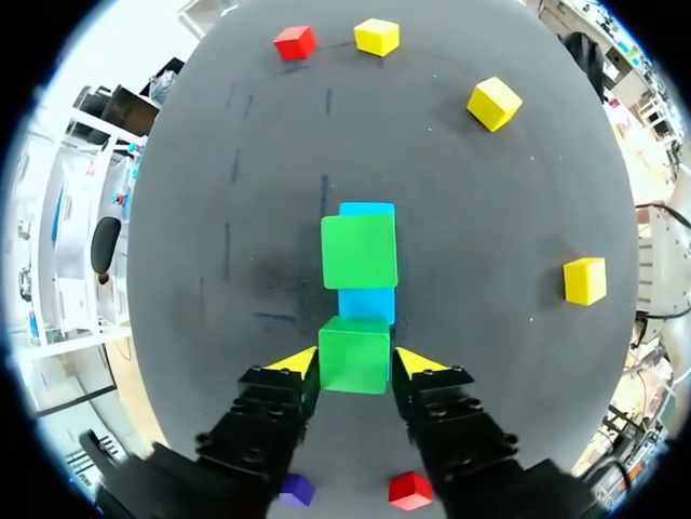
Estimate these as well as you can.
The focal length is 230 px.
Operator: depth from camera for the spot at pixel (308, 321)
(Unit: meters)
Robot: 0.153 m
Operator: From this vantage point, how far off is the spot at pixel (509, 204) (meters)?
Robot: 0.135 m
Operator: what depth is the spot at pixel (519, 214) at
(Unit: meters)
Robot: 0.134 m
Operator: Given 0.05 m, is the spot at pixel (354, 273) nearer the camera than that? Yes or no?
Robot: no
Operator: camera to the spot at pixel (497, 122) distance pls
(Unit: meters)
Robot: 0.121 m
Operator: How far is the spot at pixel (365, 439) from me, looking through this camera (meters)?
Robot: 0.147 m
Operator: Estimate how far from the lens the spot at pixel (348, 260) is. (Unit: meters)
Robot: 0.090 m
